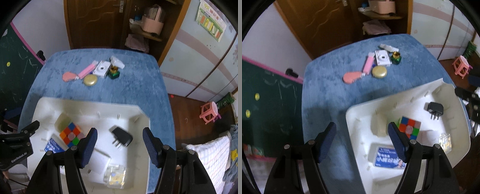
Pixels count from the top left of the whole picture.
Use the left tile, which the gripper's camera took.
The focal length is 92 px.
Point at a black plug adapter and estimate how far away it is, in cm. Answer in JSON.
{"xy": [122, 137], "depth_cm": 23.0}
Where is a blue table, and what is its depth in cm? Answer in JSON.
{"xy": [133, 89], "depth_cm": 33.0}
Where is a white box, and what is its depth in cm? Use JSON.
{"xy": [117, 61], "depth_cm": 35.4}
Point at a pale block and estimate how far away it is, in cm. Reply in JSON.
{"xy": [62, 121], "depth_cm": 21.4}
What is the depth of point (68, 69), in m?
0.344
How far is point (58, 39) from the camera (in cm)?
75.7
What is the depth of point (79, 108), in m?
0.232
